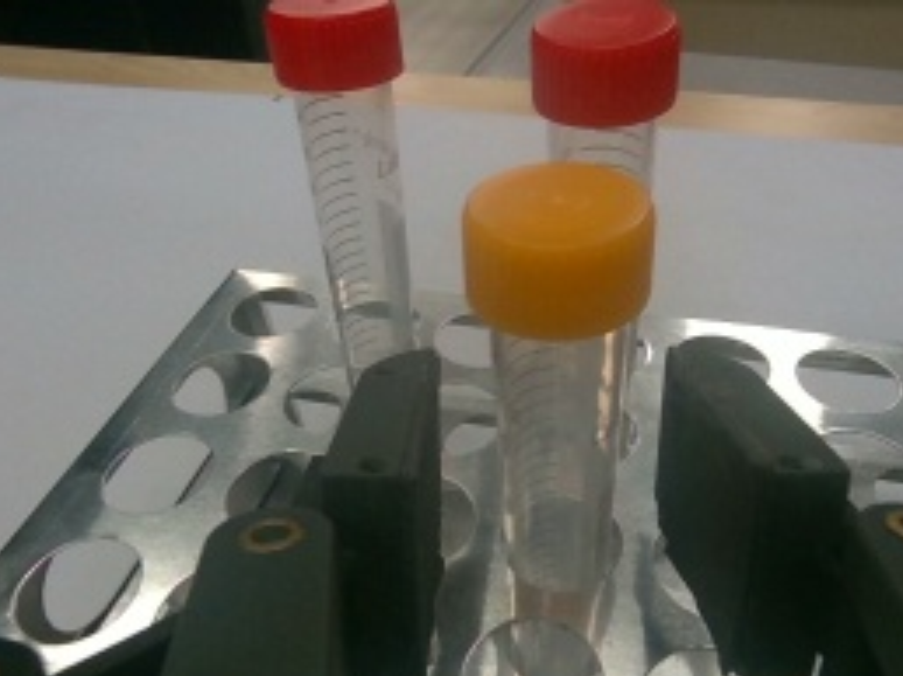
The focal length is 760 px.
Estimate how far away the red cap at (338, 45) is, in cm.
11.8
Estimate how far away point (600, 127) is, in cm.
10.5
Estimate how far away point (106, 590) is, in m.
0.200
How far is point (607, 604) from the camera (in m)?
0.107
